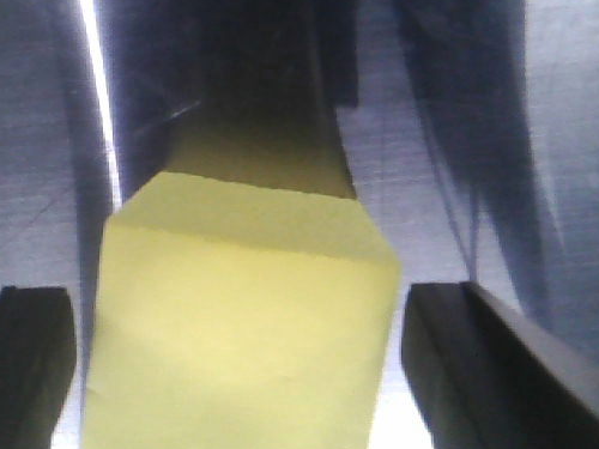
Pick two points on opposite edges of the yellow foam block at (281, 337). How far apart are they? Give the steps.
Real size ≈ 5.7 cm
Edge pixels: (96, 318), (384, 349)
Size in pixels = √((384 − 96)² + (349 − 318)²) = 290 px
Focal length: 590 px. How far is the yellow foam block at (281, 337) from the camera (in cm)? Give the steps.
Depth = focal length × real size / size in pixels = 590 × 5.7 / 290 = 11.6 cm
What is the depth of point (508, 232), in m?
0.169
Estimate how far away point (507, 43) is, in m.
0.160
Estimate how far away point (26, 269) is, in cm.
18.0
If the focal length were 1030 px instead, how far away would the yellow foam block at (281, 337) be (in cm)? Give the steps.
Depth = focal length × real size / size in pixels = 1030 × 5.7 / 290 = 20.2 cm
